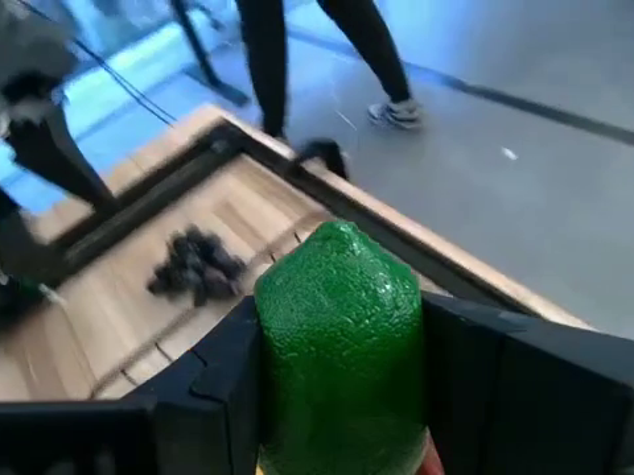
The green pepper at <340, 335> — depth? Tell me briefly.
The green pepper at <340, 335> sits 8.3 centimetres from the camera.
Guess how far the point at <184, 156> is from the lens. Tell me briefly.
In this image, the depth of the point at <184, 156> is roughly 62.2 centimetres.
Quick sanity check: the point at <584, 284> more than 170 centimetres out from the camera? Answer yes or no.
no
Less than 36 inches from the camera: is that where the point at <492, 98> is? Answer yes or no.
no
